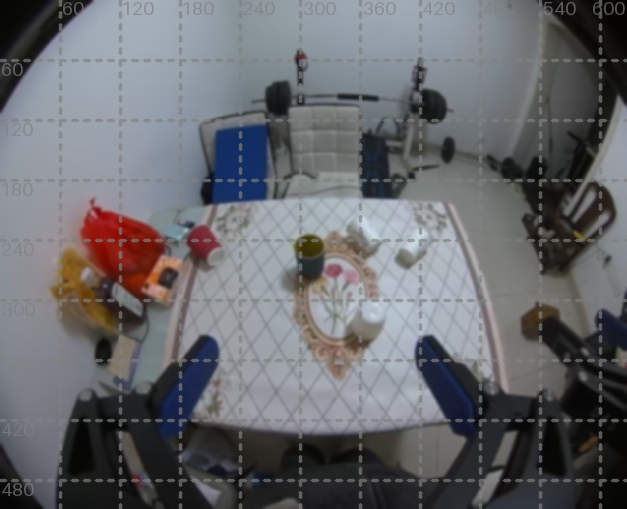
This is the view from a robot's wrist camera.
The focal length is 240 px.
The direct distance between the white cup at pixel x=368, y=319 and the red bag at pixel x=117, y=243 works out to 71.7 cm.
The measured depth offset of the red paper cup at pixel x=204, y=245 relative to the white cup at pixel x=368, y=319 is 15.7 cm.
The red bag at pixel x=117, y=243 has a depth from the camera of 52.7 cm.
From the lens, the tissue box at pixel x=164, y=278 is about 59.7 cm away.
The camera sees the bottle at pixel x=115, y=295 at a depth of 46.6 cm.
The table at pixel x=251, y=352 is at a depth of 53.9 cm.
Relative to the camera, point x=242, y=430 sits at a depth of 45.2 cm.
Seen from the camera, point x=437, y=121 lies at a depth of 162.3 cm.
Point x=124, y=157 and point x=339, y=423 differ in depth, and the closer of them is point x=339, y=423.
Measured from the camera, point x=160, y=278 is 59.8 cm away.
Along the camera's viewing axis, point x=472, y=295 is 58.8 cm out.
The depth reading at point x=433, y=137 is 218.3 cm.
